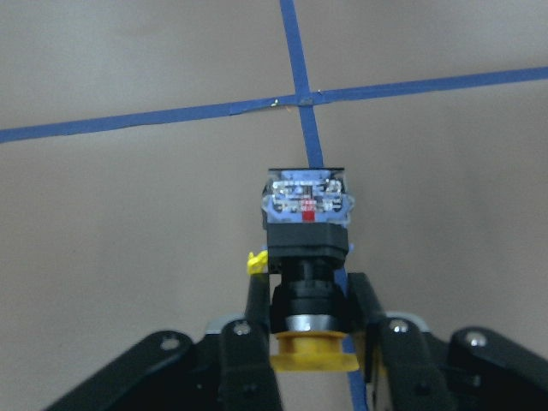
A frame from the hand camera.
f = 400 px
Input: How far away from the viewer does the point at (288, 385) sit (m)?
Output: 0.216 meters
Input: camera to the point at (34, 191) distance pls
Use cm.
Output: 24.1 centimeters
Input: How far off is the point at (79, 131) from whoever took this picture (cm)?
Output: 25.4 centimeters
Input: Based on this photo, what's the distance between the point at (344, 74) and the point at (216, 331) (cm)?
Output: 21.4 centimeters
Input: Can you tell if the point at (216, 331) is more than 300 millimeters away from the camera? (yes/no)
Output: no
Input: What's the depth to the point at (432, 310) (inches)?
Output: 9.1 inches
